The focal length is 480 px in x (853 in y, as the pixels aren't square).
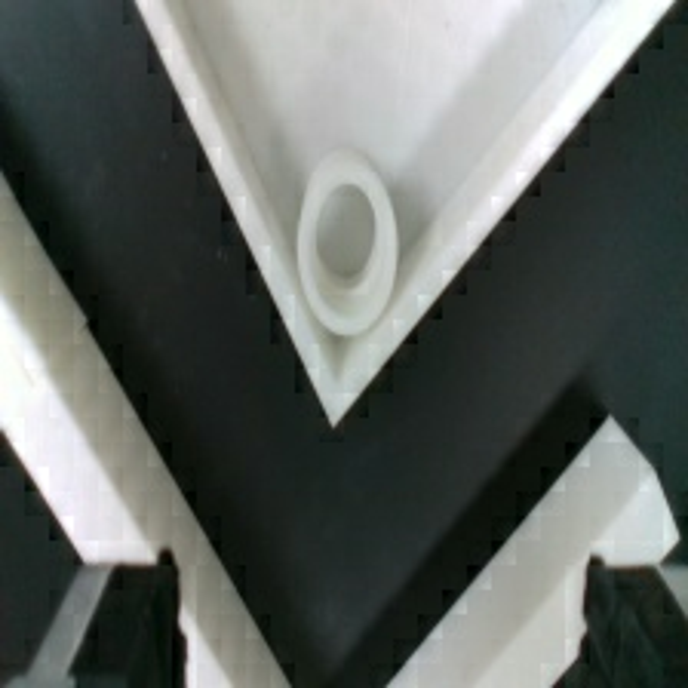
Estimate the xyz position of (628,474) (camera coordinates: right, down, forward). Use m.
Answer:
(0.104, 0.029, 0.182)

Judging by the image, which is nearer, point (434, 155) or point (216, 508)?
point (434, 155)

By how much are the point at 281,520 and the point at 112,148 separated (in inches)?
4.08

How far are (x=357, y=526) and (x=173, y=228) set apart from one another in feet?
0.33

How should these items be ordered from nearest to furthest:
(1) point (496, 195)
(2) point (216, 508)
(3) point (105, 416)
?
(1) point (496, 195), (3) point (105, 416), (2) point (216, 508)

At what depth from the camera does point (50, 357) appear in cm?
16.4

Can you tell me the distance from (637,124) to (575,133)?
24 millimetres

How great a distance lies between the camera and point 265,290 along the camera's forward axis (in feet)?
0.62

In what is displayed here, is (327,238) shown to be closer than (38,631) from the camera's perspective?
Yes

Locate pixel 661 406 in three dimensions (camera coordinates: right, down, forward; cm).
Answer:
(13.0, 1.6, 20.2)

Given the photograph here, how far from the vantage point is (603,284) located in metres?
0.19

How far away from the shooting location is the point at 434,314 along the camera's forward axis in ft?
0.63

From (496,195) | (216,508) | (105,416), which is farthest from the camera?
(216,508)

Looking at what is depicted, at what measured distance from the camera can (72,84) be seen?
0.17 m

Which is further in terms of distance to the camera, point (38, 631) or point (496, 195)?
point (38, 631)

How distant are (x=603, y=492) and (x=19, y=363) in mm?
208

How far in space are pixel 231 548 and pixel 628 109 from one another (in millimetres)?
184

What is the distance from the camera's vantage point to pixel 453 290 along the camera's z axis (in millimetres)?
190

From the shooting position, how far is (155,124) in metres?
0.18

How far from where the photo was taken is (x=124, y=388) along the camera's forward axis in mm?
192

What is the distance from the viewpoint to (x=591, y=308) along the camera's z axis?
194 millimetres

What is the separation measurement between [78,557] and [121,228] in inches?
3.28

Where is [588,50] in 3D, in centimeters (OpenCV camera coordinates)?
(7.7, -5.2, 15.7)
